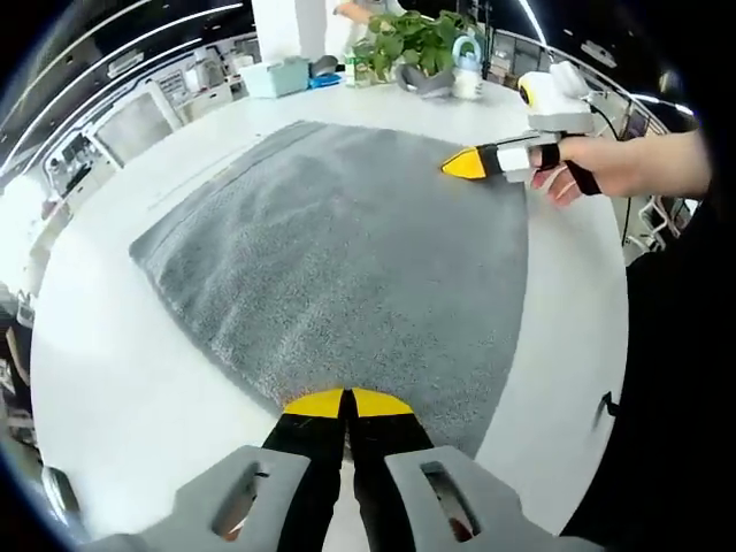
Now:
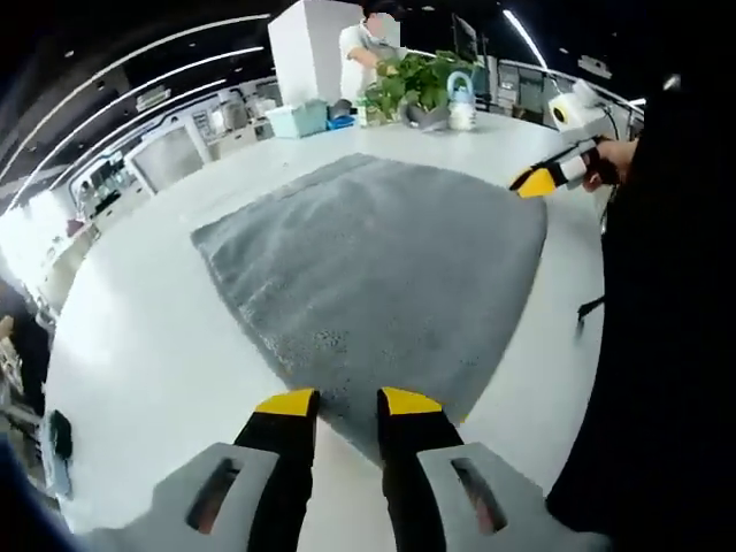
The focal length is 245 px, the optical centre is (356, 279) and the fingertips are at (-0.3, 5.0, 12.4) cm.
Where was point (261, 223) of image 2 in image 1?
[207, 220]
